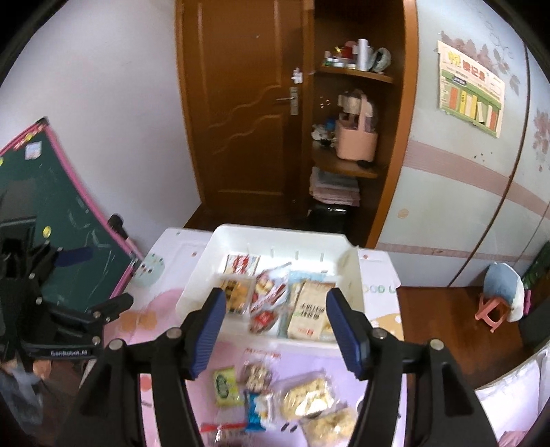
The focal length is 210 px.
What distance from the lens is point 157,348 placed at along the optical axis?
0.063 meters

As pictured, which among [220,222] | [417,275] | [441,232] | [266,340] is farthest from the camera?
[220,222]

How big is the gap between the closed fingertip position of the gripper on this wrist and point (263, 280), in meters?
0.273

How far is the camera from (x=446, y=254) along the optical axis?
3.059 ft

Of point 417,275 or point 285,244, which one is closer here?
point 285,244

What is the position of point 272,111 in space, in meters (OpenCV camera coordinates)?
(-0.020, -0.819, 1.201)

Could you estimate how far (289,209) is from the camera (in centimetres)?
169.4

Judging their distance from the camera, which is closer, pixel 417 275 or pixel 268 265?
pixel 268 265

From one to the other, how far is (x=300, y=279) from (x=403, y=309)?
40.99 inches

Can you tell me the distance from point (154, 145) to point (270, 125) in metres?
0.763

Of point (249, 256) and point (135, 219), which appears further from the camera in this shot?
point (135, 219)

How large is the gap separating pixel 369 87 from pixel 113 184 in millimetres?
1361

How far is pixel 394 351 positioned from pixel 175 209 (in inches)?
62.19

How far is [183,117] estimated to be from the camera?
4.162 feet

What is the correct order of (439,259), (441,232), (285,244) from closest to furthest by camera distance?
1. (285,244)
2. (441,232)
3. (439,259)

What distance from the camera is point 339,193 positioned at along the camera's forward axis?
1120 millimetres

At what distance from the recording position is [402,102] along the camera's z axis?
0.513 meters

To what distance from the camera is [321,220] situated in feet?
4.017

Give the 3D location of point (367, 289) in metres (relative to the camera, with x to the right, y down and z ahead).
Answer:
(0.209, 0.120, 0.436)

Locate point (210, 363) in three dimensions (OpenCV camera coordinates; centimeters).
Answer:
(-11.9, 23.3, 32.2)

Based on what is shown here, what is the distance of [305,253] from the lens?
48.7cm

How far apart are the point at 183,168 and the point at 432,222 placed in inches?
65.03

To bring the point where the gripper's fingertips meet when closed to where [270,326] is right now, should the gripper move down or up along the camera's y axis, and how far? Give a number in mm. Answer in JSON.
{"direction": "down", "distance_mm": 119}

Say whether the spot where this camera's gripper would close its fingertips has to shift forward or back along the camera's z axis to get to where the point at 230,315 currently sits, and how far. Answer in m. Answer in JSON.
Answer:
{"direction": "forward", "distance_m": 0.231}

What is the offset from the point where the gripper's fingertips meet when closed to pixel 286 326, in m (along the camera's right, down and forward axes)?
(0.018, 0.124, 0.221)

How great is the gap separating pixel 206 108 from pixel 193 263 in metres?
1.250

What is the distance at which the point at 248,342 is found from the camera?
31.3 cm
